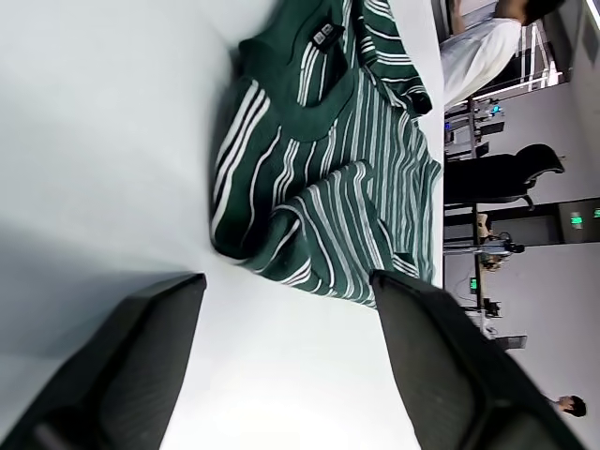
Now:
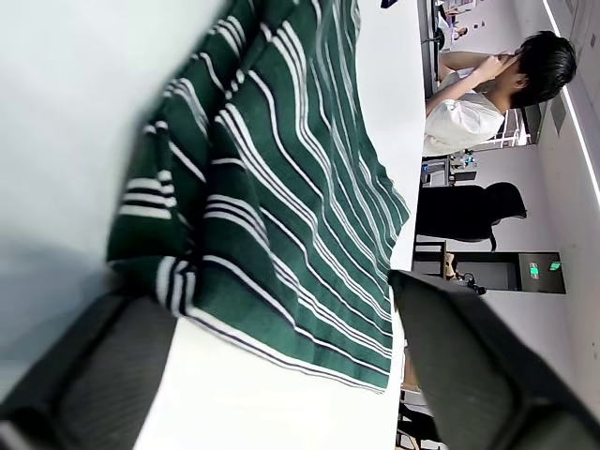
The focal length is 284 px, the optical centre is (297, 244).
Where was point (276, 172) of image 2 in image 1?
moved
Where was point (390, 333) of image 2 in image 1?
hidden
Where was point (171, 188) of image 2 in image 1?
moved
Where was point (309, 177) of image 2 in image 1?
moved
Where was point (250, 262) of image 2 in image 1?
moved
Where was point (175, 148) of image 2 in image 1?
moved
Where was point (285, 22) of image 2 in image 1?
moved
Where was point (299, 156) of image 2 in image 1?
moved
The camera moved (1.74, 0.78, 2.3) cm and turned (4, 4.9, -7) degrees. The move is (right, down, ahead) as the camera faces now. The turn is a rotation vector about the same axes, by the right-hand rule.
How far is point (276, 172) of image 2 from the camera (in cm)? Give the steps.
Match in image 1: it moved, so can't triangulate
Depth: about 13.4 cm
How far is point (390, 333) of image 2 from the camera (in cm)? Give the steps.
Match in image 1: hidden, so can't triangulate
Depth: about 32.5 cm
